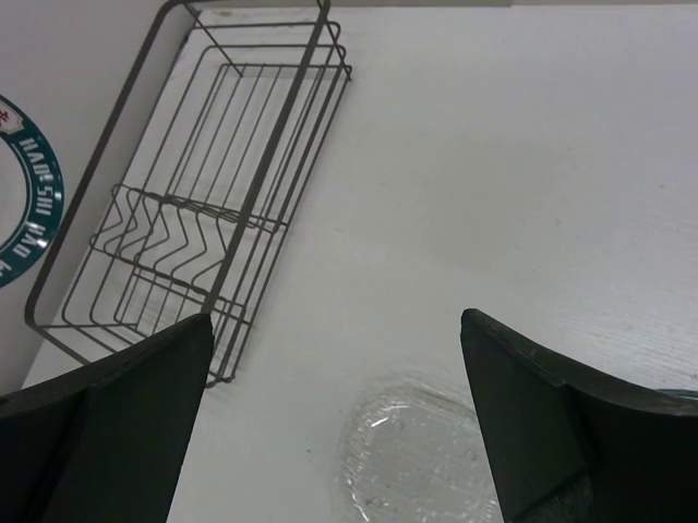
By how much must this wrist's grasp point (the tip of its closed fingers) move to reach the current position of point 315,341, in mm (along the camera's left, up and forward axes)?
(29, -56, 271)

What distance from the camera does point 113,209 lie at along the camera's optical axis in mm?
626

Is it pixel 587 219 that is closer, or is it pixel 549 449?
pixel 549 449

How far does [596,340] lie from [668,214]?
0.110 m

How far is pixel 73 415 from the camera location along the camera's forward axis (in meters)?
0.075

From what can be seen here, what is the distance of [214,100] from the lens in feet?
1.911

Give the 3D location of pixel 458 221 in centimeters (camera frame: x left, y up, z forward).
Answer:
(-9.7, 3.9, 39.0)

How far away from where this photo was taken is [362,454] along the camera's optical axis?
0.371 meters

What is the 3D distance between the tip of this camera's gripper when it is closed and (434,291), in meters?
0.246

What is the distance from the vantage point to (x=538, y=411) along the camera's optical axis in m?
0.087

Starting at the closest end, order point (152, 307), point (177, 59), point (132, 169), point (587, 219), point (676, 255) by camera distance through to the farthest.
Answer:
point (676, 255) < point (587, 219) < point (152, 307) < point (132, 169) < point (177, 59)

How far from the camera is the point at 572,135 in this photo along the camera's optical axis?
0.366 metres

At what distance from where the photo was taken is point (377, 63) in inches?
18.82

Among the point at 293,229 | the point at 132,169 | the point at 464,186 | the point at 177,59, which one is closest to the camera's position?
the point at 464,186

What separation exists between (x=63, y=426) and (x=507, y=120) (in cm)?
40.8

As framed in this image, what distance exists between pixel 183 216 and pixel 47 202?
0.160 metres

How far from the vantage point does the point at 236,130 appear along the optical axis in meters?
0.546

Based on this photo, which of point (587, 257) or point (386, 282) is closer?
point (587, 257)

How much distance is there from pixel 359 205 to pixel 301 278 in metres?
0.096

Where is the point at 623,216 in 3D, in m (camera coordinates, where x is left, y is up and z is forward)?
(-0.212, 0.038, 0.332)

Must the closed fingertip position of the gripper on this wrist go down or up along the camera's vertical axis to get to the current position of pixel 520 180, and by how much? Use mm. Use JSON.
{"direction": "up", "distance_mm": 93}

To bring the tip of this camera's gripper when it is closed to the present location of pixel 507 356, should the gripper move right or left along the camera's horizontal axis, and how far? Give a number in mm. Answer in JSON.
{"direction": "right", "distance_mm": 43}

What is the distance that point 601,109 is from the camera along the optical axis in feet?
1.185

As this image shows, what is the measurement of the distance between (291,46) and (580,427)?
0.567 metres

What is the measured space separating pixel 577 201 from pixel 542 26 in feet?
0.599

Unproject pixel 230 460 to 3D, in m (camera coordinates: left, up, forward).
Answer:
(0.120, -0.195, 0.427)

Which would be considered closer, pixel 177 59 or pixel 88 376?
pixel 88 376
